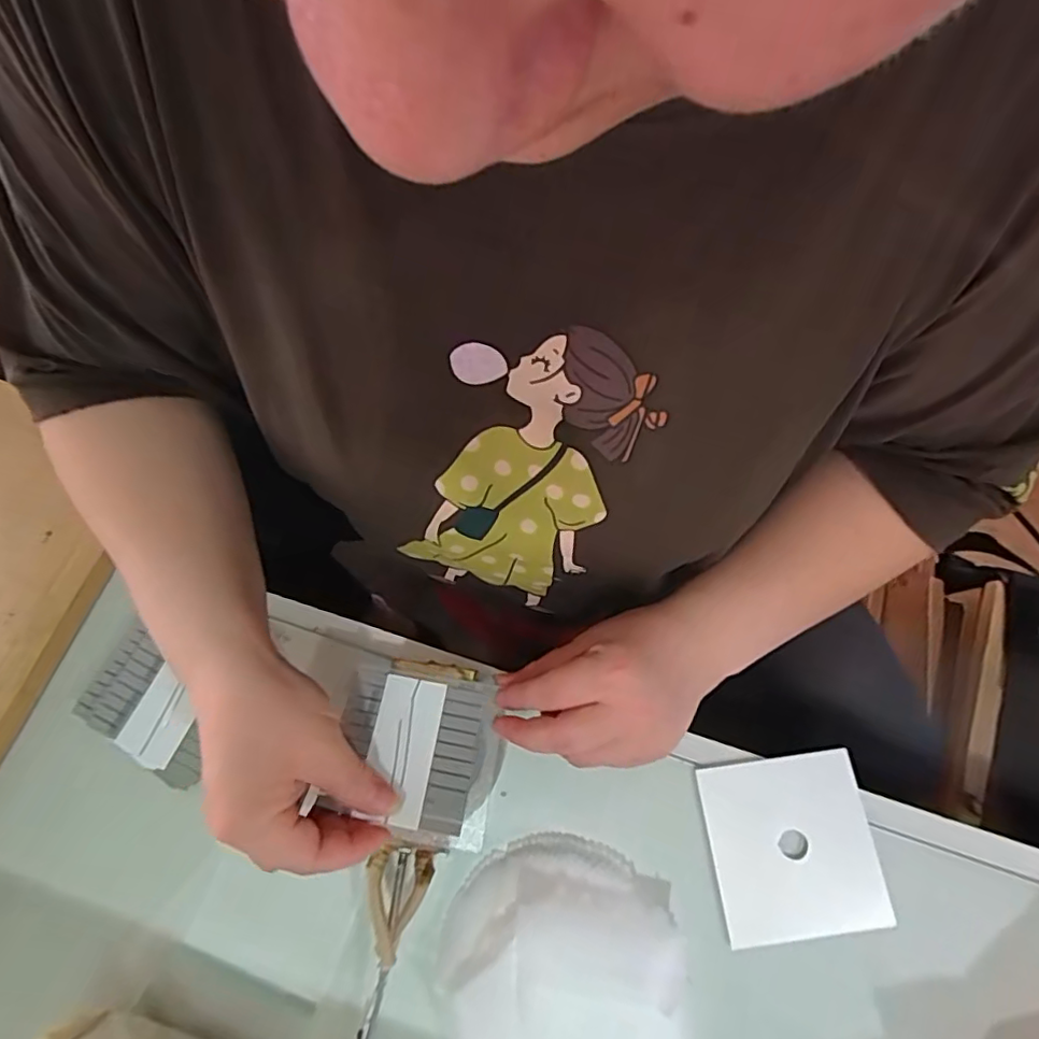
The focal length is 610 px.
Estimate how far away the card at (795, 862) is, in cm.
36.6
